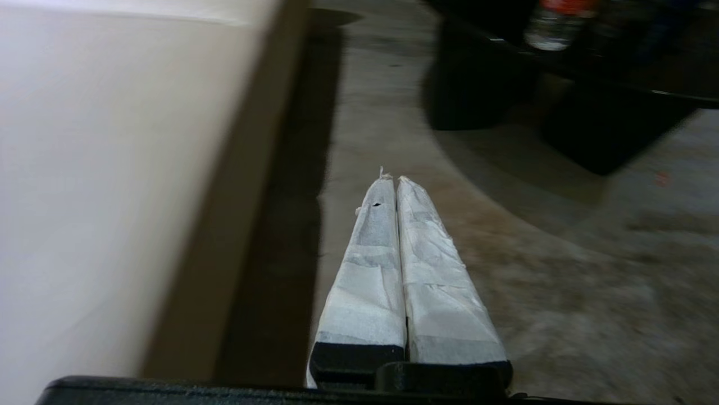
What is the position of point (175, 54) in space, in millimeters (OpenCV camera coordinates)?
(-257, -215, 503)

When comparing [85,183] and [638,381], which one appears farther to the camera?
[638,381]

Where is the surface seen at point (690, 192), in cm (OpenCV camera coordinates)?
(95.8, -4.6, 104.0)

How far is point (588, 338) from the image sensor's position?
75.5cm

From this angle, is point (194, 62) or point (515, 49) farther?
point (515, 49)

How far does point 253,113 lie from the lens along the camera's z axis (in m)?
0.56

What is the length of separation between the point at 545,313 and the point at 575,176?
47.1 cm

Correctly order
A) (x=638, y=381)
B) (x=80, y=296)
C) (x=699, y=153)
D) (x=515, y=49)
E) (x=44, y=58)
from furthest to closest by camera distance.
(x=699, y=153) → (x=638, y=381) → (x=515, y=49) → (x=44, y=58) → (x=80, y=296)

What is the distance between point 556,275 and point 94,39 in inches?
38.66

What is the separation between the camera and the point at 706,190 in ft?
3.45

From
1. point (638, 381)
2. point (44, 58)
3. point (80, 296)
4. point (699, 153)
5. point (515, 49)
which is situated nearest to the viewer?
point (80, 296)

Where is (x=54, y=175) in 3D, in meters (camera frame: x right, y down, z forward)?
(-0.296, -0.032, 0.348)

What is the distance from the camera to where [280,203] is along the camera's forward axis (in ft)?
2.95

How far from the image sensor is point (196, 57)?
505mm

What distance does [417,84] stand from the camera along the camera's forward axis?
126.4cm

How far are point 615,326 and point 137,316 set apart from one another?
89.4 centimetres

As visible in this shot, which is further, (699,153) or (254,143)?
(699,153)

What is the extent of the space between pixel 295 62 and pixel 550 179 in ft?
2.55

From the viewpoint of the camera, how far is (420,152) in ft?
3.45

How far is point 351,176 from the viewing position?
38.31 inches

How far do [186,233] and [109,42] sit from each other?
0.36m

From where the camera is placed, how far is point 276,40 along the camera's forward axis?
0.68 metres

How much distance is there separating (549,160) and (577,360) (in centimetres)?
58.5
